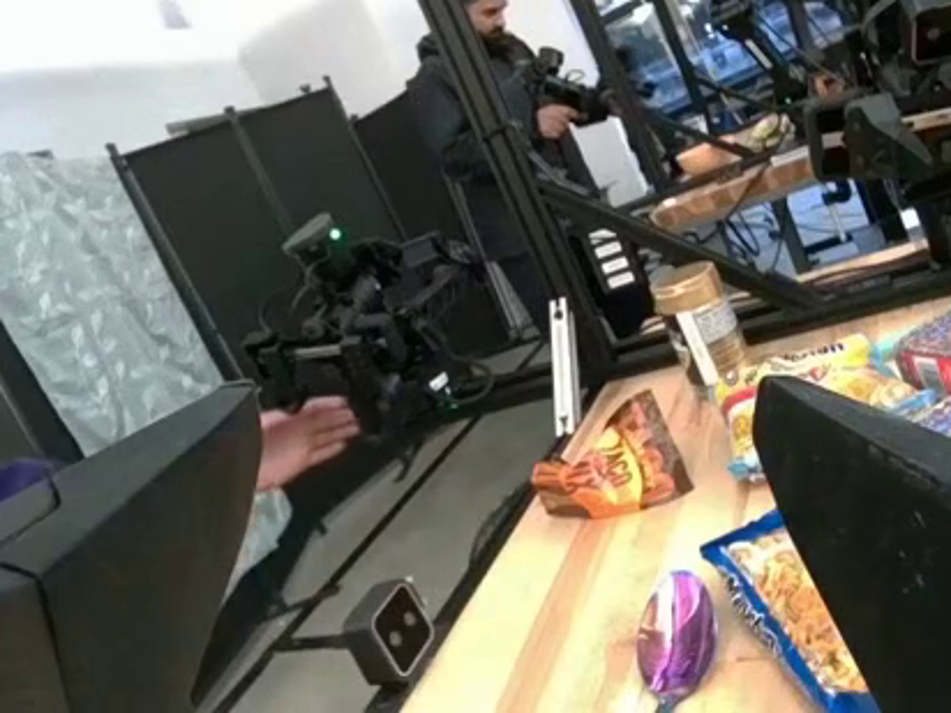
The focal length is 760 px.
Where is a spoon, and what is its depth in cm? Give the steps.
Position in the image: (677, 624)
Edges: (638, 641), (714, 641)
Apparent size = 714 - 638 = 76 px
Actual size ~ 3.8 cm
Depth = focal length * actual size / apparent size = 760 * 3.8 / 76 = 38.0 cm
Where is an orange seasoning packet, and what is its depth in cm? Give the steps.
Position in the image: (626, 478)
Edges: (544, 502), (670, 439)
Apparent size = sqrt((670 - 544)**2 + (502 - 439)**2) = 141 px
Actual size ~ 10.8 cm
Depth = focal length * actual size / apparent size = 760 * 10.8 / 141 = 58.2 cm
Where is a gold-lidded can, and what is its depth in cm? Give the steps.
Position in the image: (693, 305)
Edges: (671, 342), (736, 316)
Apparent size = sqrt((736 - 671)**2 + (342 - 316)**2) = 70 px
Actual size ~ 5.8 cm
Depth = focal length * actual size / apparent size = 760 * 5.8 / 70 = 63.0 cm
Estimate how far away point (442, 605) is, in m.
0.533
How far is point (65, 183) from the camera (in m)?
2.768
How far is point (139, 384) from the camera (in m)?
2.720
